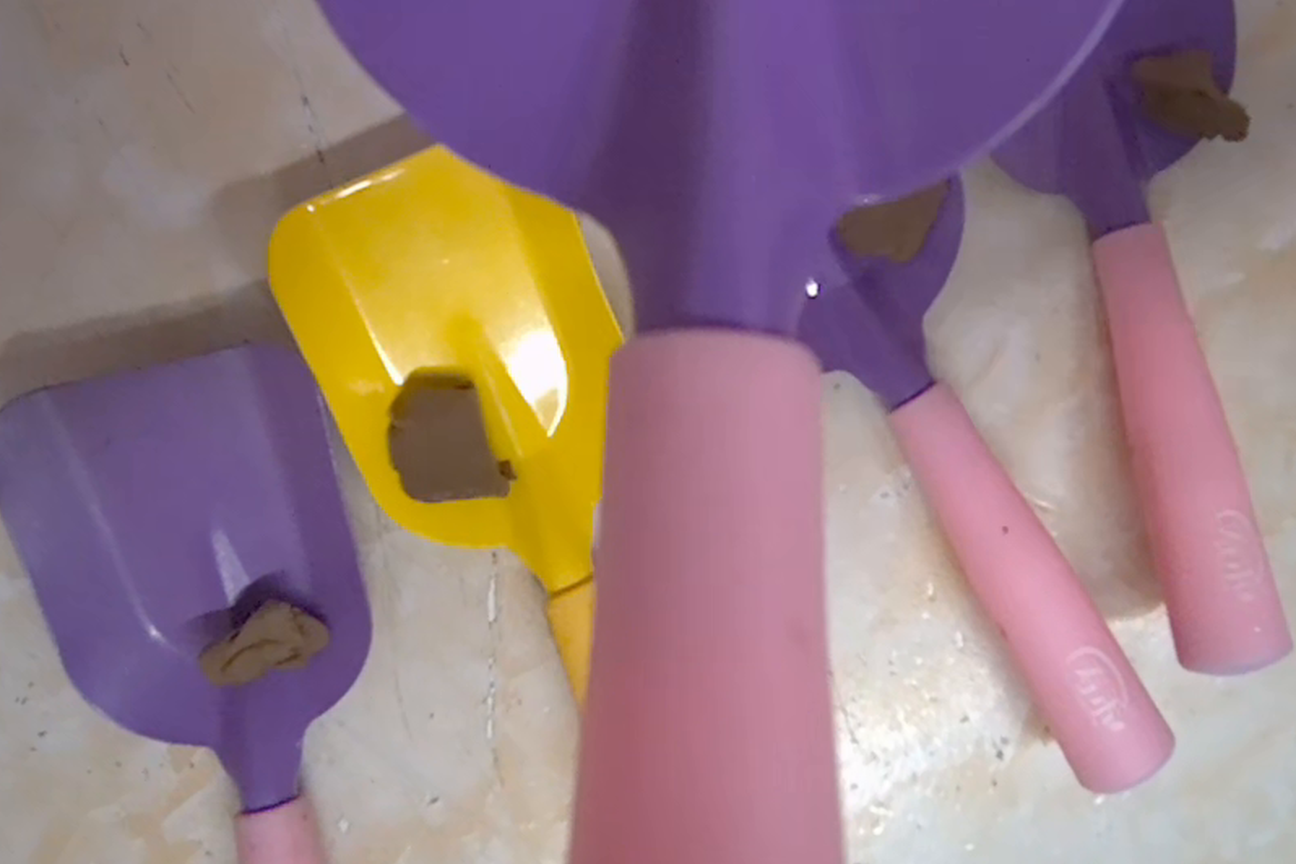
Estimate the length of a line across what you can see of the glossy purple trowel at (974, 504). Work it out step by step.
Physical span ≈ 13.2 cm
Edges: (878, 253), (1082, 783)
Span in pixels = √((1082 - 878)² + (783 - 253)²) = 568 px
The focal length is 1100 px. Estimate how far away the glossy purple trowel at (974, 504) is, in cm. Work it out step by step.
Depth = focal length · physical span / span in pixels = 1100 · 13.2 / 568 = 25.6 cm
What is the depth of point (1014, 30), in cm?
8.7
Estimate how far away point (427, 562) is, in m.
0.274
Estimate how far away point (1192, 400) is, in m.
0.265
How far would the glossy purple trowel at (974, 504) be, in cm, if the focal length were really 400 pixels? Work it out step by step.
Depth = focal length · physical span / span in pixels = 400 · 13.2 / 568 = 9.3 cm
